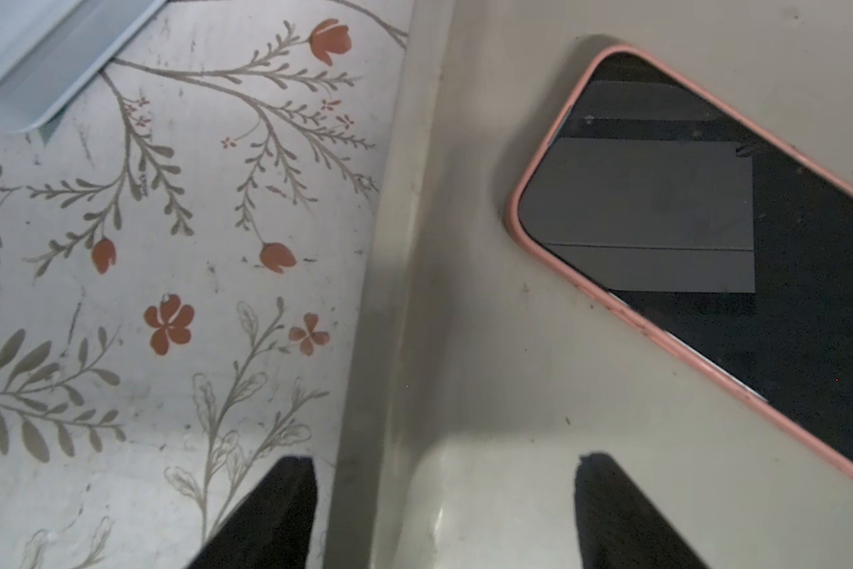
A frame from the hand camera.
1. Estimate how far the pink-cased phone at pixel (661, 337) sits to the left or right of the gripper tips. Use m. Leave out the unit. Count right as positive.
0.066
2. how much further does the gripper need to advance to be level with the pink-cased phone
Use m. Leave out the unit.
0.042
